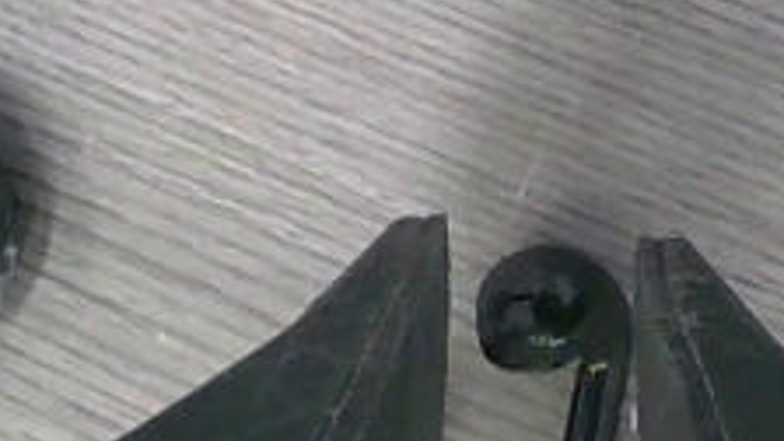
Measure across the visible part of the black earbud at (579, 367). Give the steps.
Physical span ~ 2.7 cm
Edges: (515, 252), (618, 438)
Span in the image = sqrt((618 - 515)**2 + (438 - 252)**2) = 213 px
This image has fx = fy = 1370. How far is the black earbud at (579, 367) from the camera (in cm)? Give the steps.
Depth = focal length * physical span / span in the image = 1370 * 2.7 / 213 = 17.4 cm
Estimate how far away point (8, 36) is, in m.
0.180
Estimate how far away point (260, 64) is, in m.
0.174
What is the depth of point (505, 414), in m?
0.170
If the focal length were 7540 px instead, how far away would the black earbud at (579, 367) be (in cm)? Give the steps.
Depth = focal length * physical span / span in the image = 7540 * 2.7 / 213 = 95.6 cm
